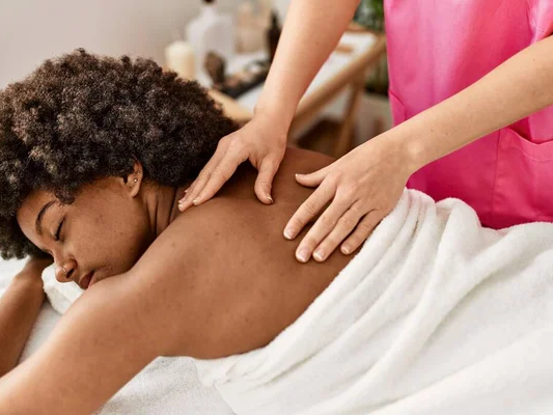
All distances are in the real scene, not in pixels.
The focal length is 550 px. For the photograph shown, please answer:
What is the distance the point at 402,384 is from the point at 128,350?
0.41 metres

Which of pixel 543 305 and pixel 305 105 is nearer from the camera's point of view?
pixel 543 305

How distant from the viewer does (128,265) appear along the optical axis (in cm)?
97

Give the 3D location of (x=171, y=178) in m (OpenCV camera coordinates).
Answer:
(-0.19, -0.05, 0.99)

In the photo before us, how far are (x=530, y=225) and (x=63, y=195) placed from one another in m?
0.79

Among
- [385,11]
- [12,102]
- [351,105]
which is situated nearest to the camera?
[12,102]

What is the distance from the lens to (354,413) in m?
0.87

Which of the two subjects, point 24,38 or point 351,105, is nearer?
point 24,38

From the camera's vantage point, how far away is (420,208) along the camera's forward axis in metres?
0.95

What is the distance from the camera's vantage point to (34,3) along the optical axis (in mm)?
1670

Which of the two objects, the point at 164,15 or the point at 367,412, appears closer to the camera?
the point at 367,412

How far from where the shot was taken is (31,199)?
37.2 inches

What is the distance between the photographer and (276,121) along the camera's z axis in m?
1.10

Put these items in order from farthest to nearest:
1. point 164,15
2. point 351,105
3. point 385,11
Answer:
point 351,105 > point 164,15 > point 385,11

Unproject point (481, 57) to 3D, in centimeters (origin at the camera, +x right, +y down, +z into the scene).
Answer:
(40, -29, 108)

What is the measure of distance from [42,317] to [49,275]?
9 cm

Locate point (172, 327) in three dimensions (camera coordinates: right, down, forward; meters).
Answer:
(-0.15, 0.17, 0.80)

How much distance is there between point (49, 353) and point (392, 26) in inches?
35.6

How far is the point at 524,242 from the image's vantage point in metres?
0.92

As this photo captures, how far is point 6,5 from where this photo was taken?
1.60 metres

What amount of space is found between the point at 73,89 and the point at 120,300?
37cm

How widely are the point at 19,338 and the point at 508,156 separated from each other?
103cm

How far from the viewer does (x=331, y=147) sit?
3.16 meters
